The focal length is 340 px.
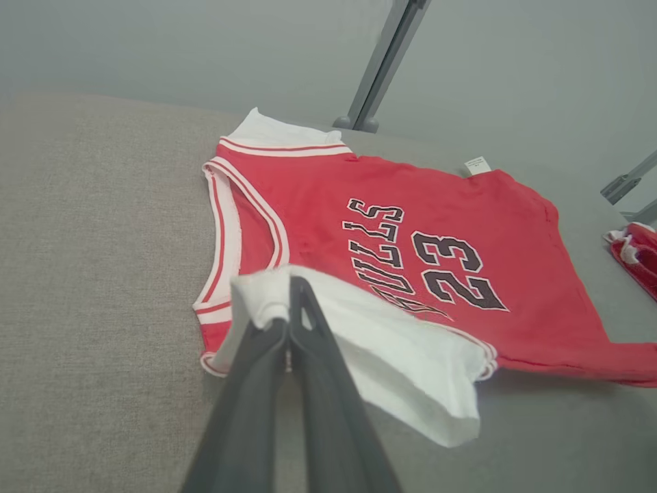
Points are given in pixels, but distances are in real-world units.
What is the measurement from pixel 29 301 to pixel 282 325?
22.8cm

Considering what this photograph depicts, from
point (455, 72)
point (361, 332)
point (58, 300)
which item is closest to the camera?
point (361, 332)

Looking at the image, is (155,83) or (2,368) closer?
(2,368)

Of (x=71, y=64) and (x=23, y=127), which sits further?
(x=71, y=64)

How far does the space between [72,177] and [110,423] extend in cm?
22.0

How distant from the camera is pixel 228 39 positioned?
1.975 ft

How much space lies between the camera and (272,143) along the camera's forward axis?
39.0 centimetres

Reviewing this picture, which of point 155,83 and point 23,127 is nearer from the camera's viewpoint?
point 23,127

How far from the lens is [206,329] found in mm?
233

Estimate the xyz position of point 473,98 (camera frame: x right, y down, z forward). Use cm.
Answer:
(34.5, -35.1, 84.1)

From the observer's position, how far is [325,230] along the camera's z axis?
1.052ft

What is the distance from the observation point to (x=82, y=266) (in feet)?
0.759

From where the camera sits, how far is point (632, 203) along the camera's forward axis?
121.8cm

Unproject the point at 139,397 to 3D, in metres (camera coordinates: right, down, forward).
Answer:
(-0.120, 0.097, 0.197)

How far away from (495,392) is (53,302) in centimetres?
35.7

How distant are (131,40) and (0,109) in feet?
1.060

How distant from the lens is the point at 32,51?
1.697 ft

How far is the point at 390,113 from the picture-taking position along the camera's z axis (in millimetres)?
823

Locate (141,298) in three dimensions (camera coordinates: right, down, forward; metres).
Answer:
(-0.137, 0.038, 0.231)

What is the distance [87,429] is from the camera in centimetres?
17.8

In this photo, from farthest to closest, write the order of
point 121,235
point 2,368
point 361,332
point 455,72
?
1. point 455,72
2. point 121,235
3. point 2,368
4. point 361,332

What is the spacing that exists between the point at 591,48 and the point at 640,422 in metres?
0.819

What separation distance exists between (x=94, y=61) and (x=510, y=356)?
762 mm
